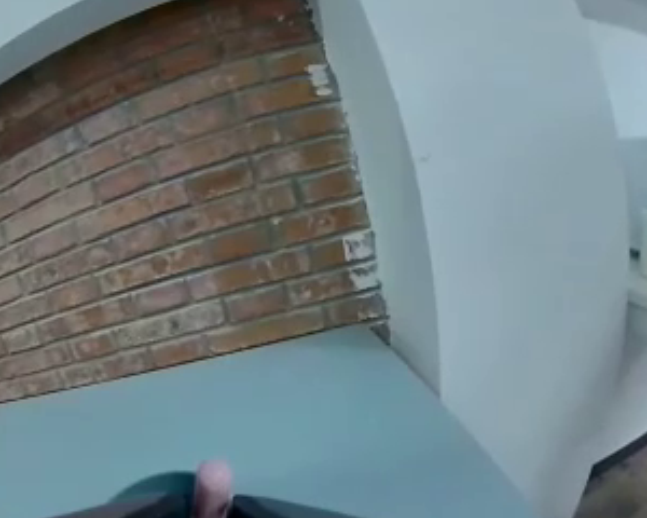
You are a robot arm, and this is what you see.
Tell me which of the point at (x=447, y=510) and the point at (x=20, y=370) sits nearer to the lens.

point at (x=447, y=510)

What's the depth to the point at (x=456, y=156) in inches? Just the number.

17.2

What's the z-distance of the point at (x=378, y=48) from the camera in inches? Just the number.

16.1

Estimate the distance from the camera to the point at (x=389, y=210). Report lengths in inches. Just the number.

21.0

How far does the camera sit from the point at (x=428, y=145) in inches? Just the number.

16.9

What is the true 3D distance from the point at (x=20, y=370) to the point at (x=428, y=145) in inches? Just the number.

35.0

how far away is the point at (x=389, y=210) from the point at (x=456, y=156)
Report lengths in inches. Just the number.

5.2

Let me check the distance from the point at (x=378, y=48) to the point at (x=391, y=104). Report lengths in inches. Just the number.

2.8

